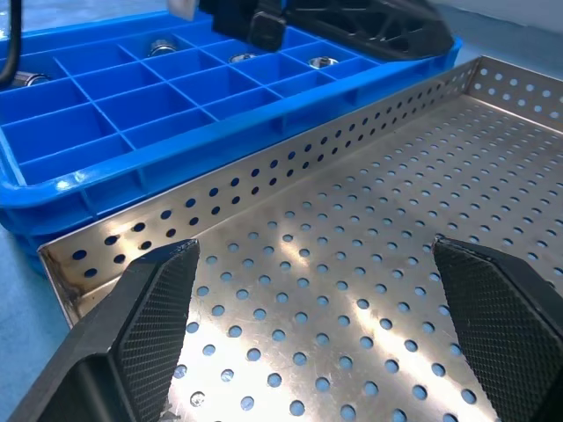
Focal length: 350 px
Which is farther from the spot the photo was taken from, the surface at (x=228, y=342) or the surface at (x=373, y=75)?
the surface at (x=373, y=75)
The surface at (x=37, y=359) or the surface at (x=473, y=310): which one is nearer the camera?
the surface at (x=473, y=310)
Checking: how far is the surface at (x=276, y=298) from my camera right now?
19.6cm
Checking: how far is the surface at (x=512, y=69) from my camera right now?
34.4cm
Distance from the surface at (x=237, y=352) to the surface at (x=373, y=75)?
22.8cm
